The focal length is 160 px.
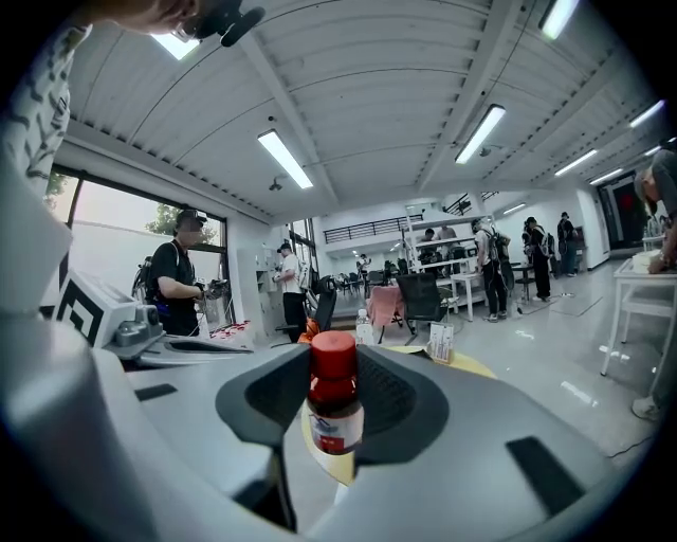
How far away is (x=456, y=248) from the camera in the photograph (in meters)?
2.695

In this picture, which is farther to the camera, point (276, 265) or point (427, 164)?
point (276, 265)

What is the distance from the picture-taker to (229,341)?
1.838m

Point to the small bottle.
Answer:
[334,409]

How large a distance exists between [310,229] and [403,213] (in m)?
2.954

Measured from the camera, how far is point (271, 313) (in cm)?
296.8

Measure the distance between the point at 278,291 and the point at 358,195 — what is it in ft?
9.258

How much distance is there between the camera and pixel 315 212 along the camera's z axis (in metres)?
3.690

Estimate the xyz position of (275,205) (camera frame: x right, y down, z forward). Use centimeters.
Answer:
(-143.4, -145.1, 343.1)

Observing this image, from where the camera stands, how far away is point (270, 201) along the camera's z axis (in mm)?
3198

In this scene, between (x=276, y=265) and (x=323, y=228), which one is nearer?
(x=276, y=265)

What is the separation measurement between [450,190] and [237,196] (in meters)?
4.597

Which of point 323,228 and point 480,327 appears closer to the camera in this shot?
point 480,327

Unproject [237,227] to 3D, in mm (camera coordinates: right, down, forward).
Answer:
(-2031, -843, 2891)

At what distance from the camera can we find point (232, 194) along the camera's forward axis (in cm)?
257.9

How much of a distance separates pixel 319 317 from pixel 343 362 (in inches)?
55.01

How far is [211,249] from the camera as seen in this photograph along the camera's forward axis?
2525mm

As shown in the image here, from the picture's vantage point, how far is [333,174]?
8.648 feet
